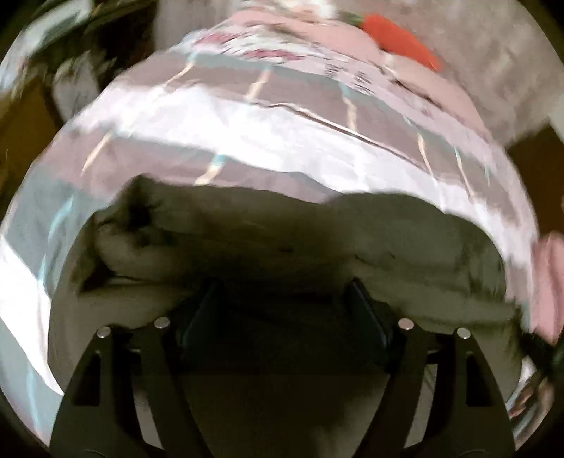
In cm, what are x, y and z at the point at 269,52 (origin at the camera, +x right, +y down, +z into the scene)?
(-3.7, -50.3, 48.5)

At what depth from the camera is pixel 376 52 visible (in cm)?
65.0

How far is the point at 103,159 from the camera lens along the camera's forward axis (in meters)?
0.235

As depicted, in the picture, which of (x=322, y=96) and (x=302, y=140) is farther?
(x=322, y=96)

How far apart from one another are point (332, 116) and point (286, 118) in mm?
98

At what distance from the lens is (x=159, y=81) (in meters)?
0.341

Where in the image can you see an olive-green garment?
(282,240)

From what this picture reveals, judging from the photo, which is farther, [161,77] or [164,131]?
[161,77]

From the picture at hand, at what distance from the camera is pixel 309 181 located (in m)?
0.286

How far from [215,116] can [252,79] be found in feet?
0.530

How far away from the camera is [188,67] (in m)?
0.381

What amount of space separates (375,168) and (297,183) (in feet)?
0.502

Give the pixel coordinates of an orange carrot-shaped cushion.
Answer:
(398, 39)

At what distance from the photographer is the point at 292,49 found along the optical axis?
53.6cm

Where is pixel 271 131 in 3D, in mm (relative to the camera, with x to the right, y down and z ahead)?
(-17, -144, 315)

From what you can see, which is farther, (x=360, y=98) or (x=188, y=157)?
(x=360, y=98)

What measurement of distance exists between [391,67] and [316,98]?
56.3 centimetres

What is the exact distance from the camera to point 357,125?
1.244 ft

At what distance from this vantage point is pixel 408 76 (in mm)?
600
